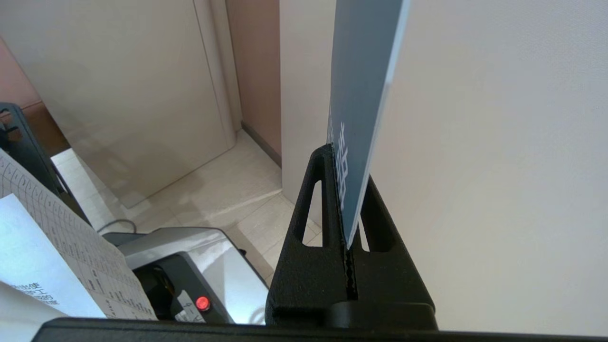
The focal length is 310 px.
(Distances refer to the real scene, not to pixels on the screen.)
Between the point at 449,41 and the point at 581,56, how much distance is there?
0.12 meters

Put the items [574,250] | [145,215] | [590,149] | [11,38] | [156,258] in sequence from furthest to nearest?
1. [145,215]
2. [156,258]
3. [11,38]
4. [574,250]
5. [590,149]

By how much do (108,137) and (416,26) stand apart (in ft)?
2.53

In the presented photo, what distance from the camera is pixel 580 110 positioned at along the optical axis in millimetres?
280

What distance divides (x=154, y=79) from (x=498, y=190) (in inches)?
30.43

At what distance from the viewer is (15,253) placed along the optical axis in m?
0.17

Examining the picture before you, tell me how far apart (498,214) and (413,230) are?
0.647 ft

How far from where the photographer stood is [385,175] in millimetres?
565

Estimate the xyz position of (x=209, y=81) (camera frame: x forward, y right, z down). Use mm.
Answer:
(886, -281, -264)

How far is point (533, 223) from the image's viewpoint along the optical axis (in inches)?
15.36

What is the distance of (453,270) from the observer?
0.59 meters

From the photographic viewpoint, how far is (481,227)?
18.23 inches

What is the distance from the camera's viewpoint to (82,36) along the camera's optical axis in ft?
1.95

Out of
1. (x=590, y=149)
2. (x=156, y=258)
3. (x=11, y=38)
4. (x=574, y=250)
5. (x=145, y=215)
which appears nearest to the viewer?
(x=590, y=149)

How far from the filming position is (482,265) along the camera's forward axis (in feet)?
1.69

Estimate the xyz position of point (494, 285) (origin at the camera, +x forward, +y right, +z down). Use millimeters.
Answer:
(524, 327, 196)

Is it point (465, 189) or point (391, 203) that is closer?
point (465, 189)

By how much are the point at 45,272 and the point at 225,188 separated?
87.8 cm

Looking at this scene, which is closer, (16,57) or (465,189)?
(465,189)

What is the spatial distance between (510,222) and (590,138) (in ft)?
0.54

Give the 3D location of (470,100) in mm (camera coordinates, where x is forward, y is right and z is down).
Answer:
(355, 193, -84)

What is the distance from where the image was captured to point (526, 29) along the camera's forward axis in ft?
0.90

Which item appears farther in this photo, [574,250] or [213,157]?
[213,157]
